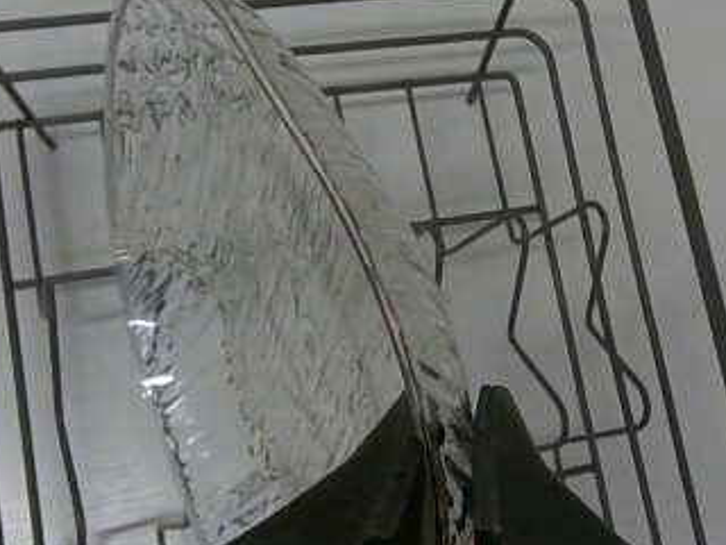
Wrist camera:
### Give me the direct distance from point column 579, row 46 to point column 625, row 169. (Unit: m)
0.062 metres

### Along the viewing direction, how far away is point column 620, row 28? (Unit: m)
0.414 metres

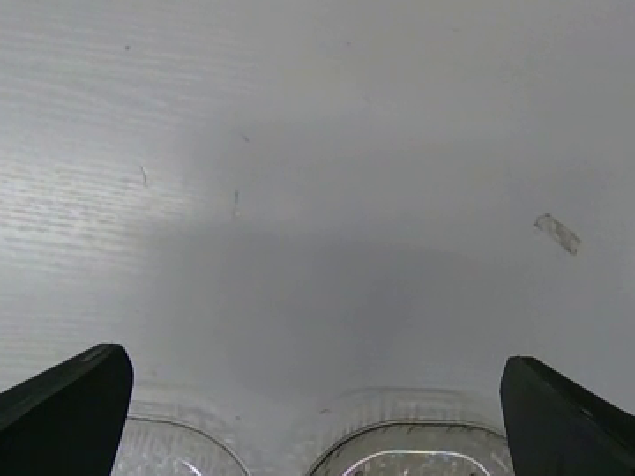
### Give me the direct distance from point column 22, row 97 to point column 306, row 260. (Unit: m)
0.154 metres

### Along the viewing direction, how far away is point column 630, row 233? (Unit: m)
0.381 metres

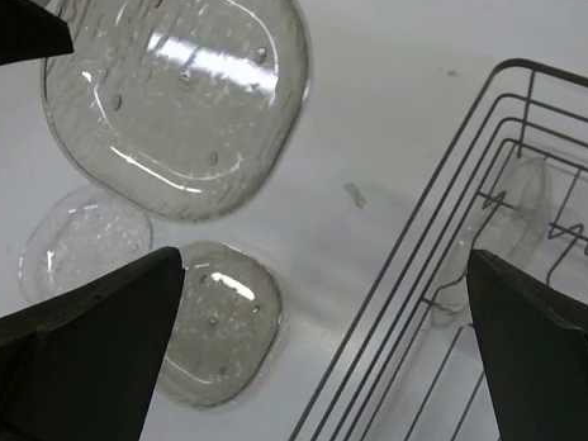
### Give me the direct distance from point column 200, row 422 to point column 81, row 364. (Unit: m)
0.395 metres

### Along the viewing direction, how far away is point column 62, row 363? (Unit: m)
0.092 metres

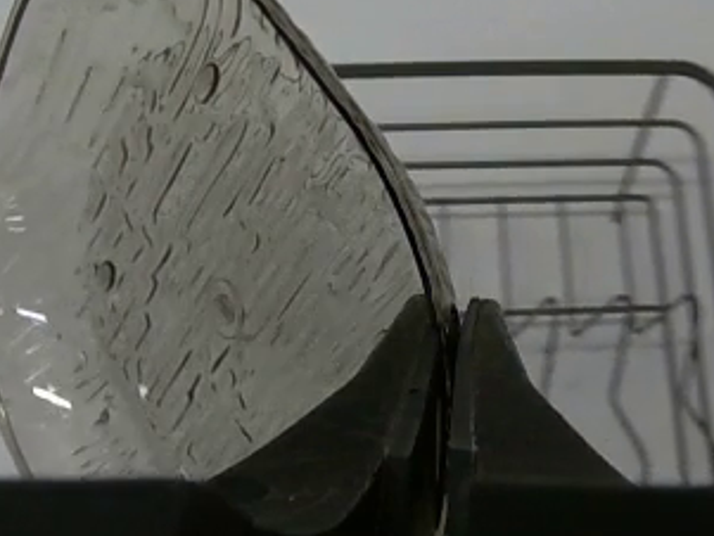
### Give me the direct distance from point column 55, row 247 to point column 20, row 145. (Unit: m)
0.022 metres

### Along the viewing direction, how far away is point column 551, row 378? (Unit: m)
0.452 metres

